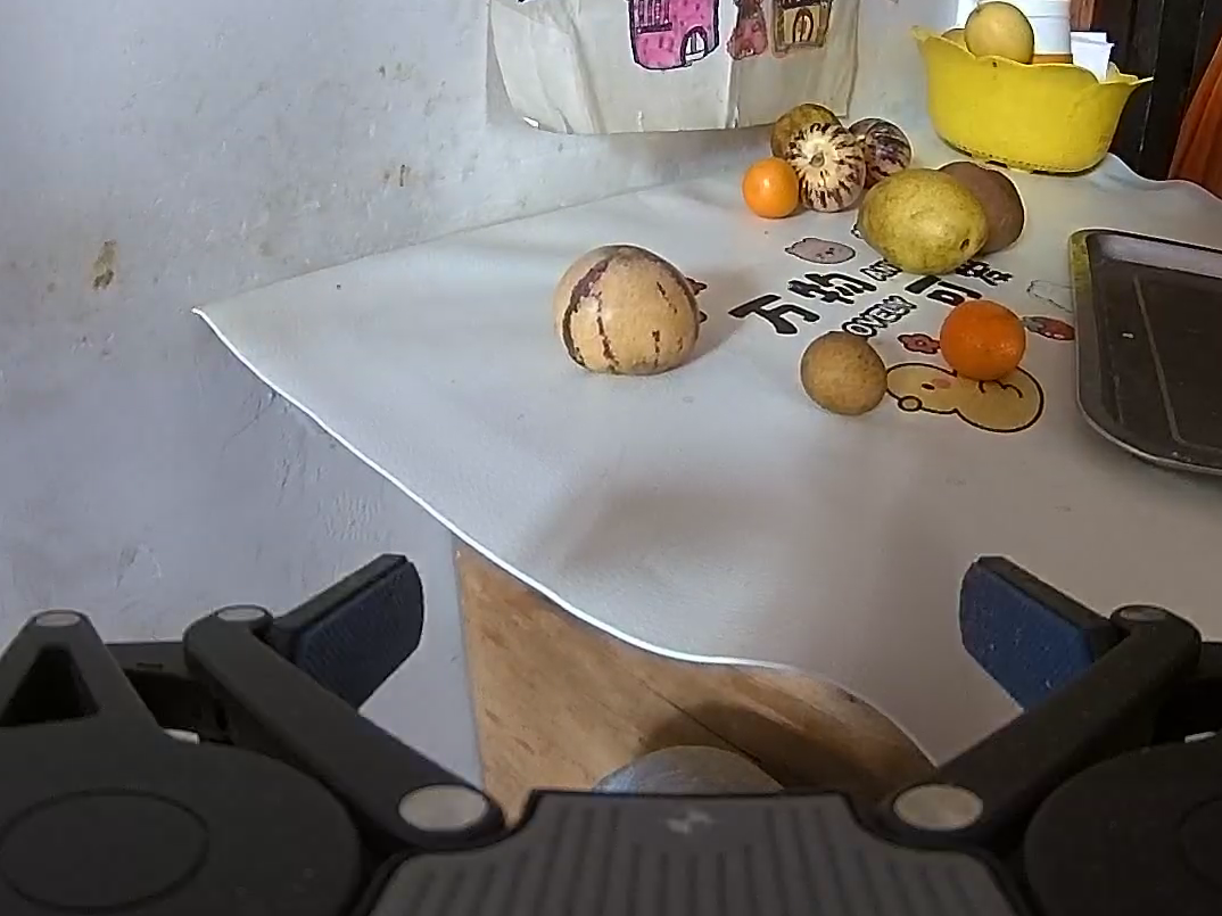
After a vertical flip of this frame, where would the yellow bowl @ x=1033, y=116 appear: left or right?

Right

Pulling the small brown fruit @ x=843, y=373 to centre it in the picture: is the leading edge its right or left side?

Left

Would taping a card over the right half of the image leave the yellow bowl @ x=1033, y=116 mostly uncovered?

No

